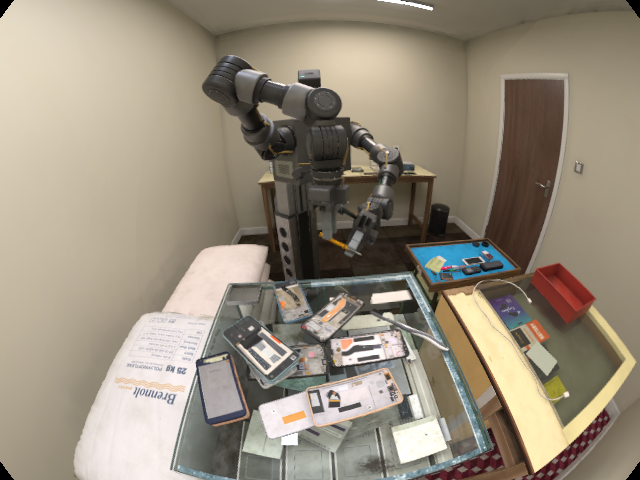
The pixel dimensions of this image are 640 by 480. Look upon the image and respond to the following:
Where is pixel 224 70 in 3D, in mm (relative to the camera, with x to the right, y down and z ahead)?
(-204, -363, 381)

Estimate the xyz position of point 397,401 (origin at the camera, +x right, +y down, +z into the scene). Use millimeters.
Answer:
(136, 283, 327)

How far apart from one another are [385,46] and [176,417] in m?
3.245

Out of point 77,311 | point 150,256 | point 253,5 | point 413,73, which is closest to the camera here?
point 77,311

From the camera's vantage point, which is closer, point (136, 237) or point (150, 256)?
point (136, 237)

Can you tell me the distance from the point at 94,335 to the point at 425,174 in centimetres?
288.4

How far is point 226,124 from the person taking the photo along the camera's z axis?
232.8 cm

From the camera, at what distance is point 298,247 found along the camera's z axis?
1.307m

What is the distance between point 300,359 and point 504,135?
2.736 m

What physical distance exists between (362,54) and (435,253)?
229.3 cm

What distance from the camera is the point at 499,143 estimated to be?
72.88 inches

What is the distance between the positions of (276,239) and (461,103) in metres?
2.962

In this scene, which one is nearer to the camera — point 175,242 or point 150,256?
point 150,256

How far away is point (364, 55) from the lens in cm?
200.1

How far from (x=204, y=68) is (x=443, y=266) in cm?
263.5

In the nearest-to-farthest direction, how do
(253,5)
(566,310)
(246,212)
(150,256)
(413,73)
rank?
(566,310), (150,256), (253,5), (413,73), (246,212)

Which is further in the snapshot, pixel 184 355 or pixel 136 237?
pixel 136 237

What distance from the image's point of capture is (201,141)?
1.863 metres

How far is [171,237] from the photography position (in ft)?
4.664

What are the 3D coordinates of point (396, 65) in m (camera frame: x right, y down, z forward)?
(0.869, -1.983, 2.050)

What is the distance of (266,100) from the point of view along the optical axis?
17.12 inches

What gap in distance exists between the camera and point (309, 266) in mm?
1432

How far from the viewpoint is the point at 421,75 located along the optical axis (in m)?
2.095
